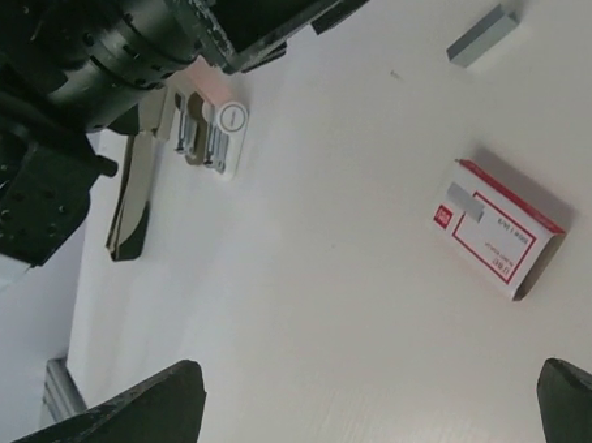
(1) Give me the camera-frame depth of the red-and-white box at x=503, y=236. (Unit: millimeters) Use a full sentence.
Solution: Measured from the camera, the red-and-white box at x=503, y=236 is 269mm away.
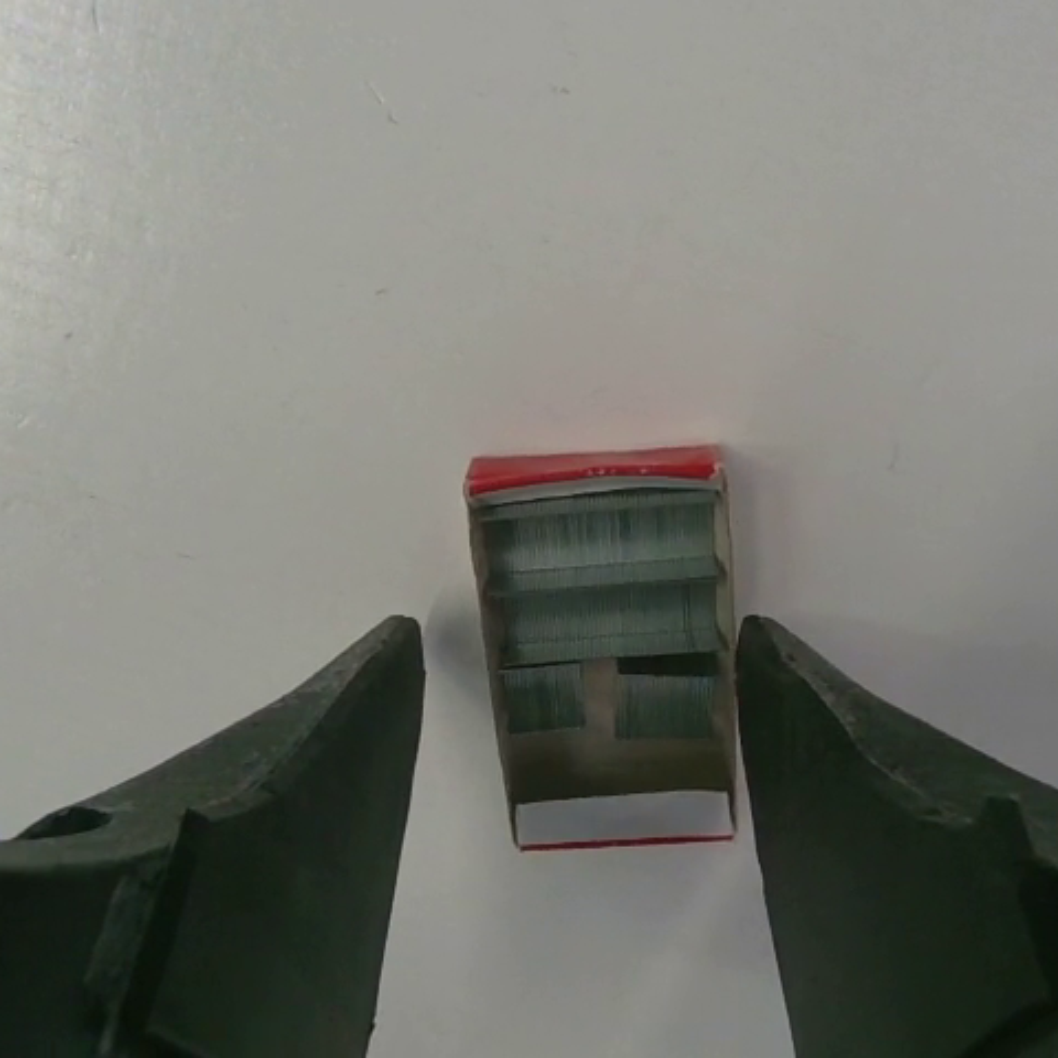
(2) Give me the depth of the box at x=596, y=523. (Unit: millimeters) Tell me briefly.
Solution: Measured from the camera, the box at x=596, y=523 is 137mm away.
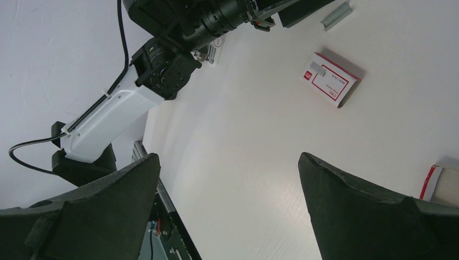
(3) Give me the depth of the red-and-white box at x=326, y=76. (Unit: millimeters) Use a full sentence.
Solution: Measured from the camera, the red-and-white box at x=326, y=76 is 286mm away.
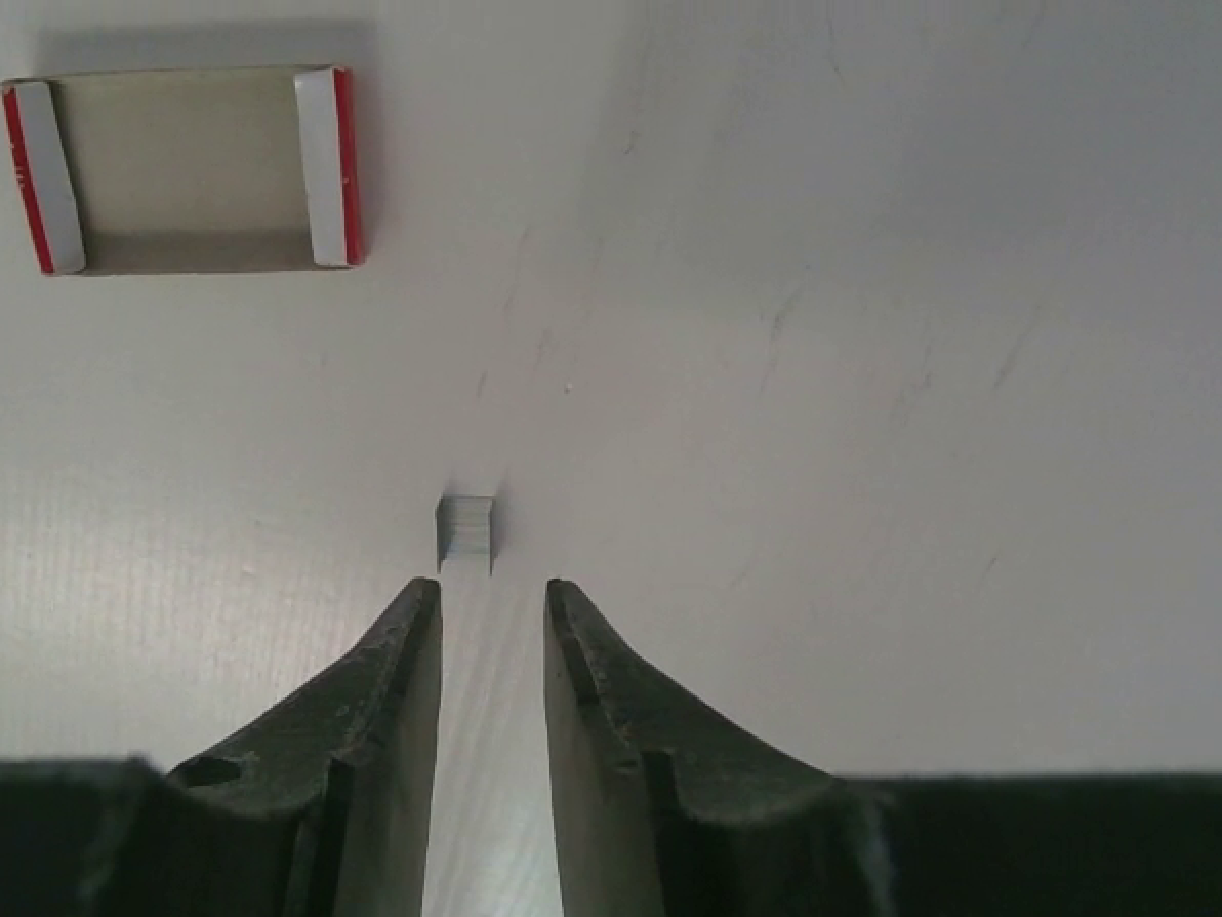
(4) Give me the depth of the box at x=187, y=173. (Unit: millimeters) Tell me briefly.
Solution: Measured from the camera, the box at x=187, y=173 is 180mm away.
